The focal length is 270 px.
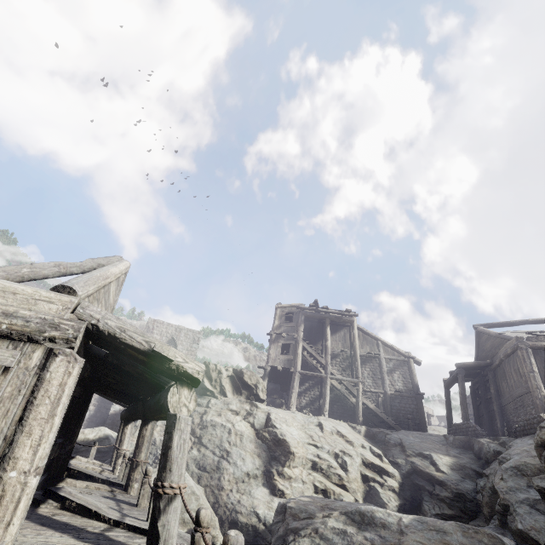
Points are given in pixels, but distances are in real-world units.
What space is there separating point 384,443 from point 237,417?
357 inches

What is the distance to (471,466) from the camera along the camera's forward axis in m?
13.3

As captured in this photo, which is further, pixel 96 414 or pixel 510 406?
pixel 96 414

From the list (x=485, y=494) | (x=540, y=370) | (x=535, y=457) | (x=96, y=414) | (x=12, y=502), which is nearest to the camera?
(x=12, y=502)

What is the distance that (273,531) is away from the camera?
7.22 meters

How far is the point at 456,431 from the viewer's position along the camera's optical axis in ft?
53.7

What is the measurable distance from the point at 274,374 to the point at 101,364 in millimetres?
18678

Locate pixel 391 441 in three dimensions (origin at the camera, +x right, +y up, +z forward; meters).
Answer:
(7.00, -9.95, 16.05)

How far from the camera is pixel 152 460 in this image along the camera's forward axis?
12969 mm

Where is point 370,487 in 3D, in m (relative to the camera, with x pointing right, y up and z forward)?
(4.76, -10.49, 13.30)

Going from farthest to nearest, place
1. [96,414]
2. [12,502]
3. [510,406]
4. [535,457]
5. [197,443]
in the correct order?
[96,414]
[510,406]
[197,443]
[535,457]
[12,502]

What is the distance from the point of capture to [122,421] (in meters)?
12.9

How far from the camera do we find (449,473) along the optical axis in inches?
510

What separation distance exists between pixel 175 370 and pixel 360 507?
5.97 metres

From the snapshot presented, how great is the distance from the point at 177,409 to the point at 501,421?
73.8ft

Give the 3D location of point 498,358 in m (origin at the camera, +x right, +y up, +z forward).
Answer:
(15.41, -5.89, 18.58)

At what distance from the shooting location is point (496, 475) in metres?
10.1

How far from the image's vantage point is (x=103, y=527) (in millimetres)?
4637

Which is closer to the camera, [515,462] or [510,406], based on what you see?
[515,462]

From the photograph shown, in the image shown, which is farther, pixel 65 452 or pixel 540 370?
pixel 540 370

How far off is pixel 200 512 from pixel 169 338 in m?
28.8

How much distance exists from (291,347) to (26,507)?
19.5 meters

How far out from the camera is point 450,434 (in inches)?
669
